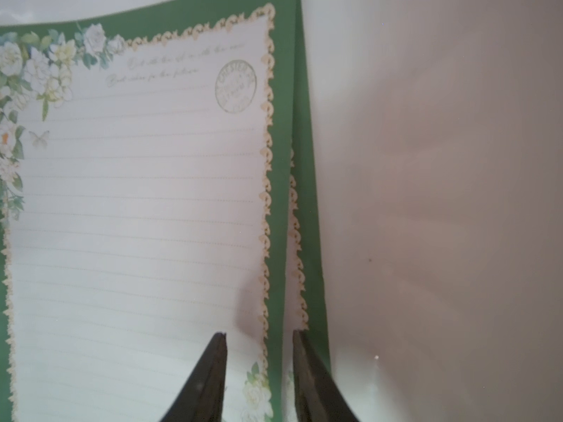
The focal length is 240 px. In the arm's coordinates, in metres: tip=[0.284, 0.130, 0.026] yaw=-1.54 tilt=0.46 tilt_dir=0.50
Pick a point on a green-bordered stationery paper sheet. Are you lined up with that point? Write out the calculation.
Green-bordered stationery paper sheet: pixel (152, 233)
Spot straight below the gripper: (270, 324)
Error right in the image ~ -0.061 m
Error up in the image ~ 0.039 m
Image right, in the arm's axes = (cos(yaw), sin(yaw)) = (cos(-1.54), sin(-1.54)) = (0.031, -1.000)
Image up, in the arm's axes = (-sin(yaw), cos(yaw)) = (1.000, 0.031)
Move = error right * image right + error up * image up = -0.061 * (0.031, -1.000) + 0.039 * (1.000, 0.031) = (0.037, 0.062) m
Target = tip + move = (0.284, 0.130) + (0.037, 0.062) = (0.321, 0.192) m
Length of the move = sqrt(0.037**2 + 0.062**2) = 0.072 m
Lined up (within 0.02 m)? 0.072 >= 0.02, so no
